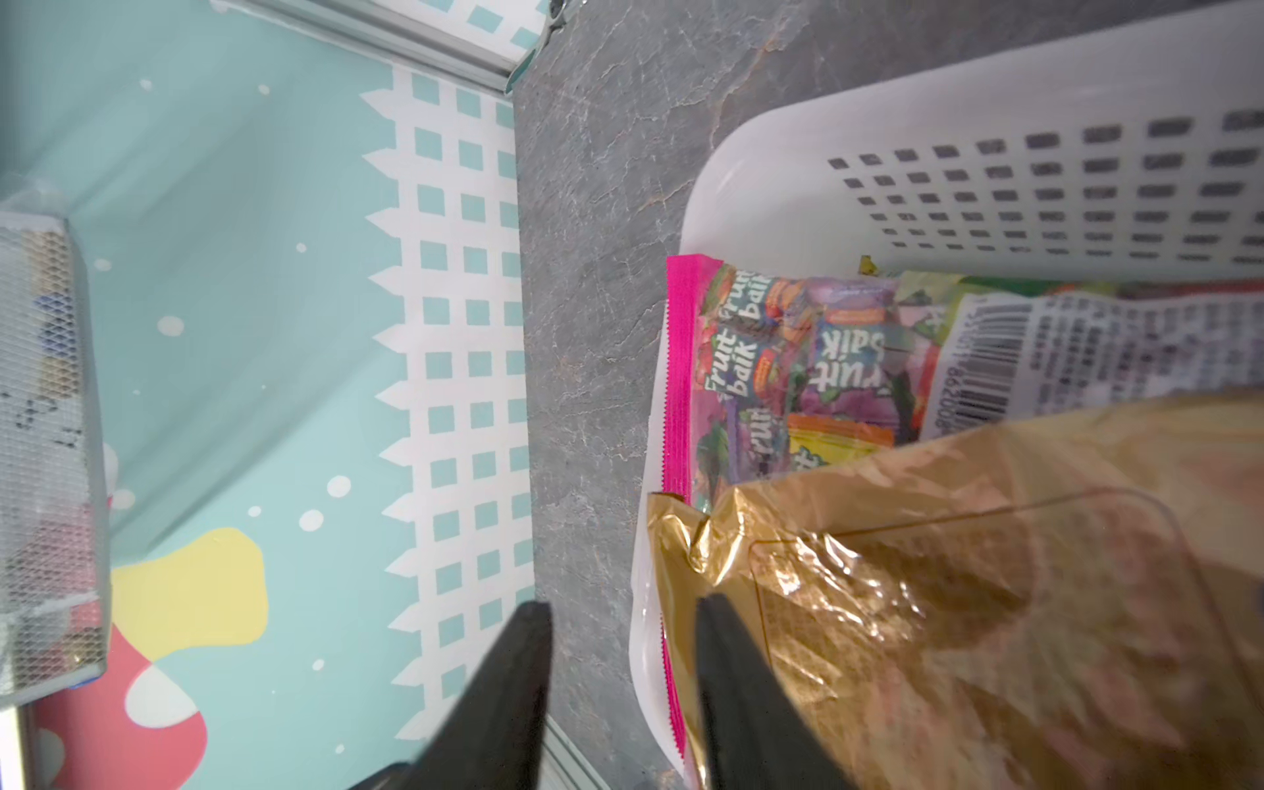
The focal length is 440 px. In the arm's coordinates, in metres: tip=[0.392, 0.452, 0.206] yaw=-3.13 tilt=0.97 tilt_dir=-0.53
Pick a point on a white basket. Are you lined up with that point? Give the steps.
White basket: pixel (788, 135)
Going straight down, the gripper lands at: (732, 585)
Error right in the image ≈ -0.013 m (measured parallel to the ground, though from here the point appears right of the landing spot)
Error up in the image ≈ 0.130 m
Image right, in the arm's axes = (cos(yaw), sin(yaw)) = (cos(-3.13), sin(-3.13)) = (-1.000, -0.012)
Image up, in the arm's axes = (-sin(yaw), cos(yaw)) = (0.012, -1.000)
Move = error right × image right + error up × image up = -0.013 × (-1.000, -0.012) + 0.130 × (0.012, -1.000) = (0.015, -0.130) m
New position = tip + move = (0.392, 0.452) + (0.015, -0.130) = (0.407, 0.322) m
Distance to move = √(0.015² + (-0.130)²) = 0.131 m
Lined up (within 0.02 m)? 0.131 ≥ 0.02, so no
